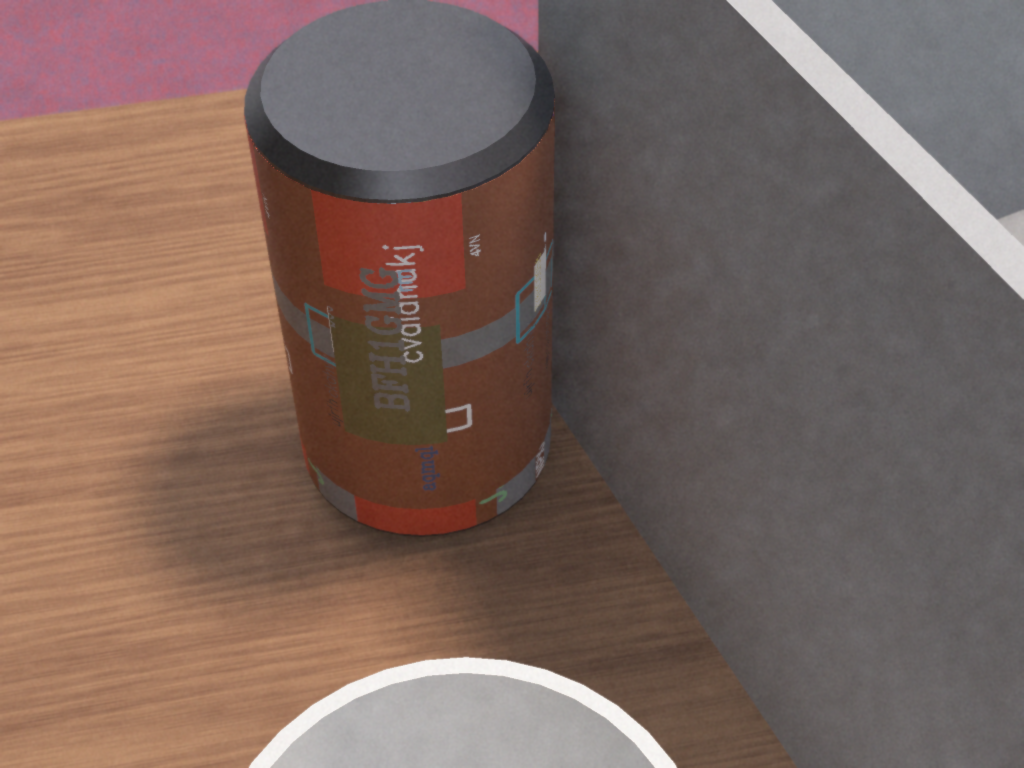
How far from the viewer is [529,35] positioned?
1956 mm

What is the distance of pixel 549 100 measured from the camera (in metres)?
0.332

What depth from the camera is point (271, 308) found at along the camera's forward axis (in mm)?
459

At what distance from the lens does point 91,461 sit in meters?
0.422

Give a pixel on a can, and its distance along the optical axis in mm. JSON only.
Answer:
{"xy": [411, 257], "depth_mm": 326}

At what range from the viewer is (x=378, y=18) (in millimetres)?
347

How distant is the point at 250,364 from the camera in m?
0.444

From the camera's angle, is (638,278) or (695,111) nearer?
(695,111)

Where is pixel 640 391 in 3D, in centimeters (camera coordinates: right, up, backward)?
(3.0, -0.2, -36.9)

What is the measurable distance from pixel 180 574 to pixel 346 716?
0.140m

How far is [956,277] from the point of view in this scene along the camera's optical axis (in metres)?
0.234

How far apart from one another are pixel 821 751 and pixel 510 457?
10.2cm

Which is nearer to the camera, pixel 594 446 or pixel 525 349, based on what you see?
pixel 525 349

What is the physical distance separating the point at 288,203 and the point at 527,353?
2.83 inches

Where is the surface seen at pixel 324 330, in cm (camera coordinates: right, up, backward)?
(-4.2, 1.2, -35.0)

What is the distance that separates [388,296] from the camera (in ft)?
1.096

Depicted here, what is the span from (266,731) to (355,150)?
140 mm

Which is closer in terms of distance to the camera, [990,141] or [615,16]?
[615,16]
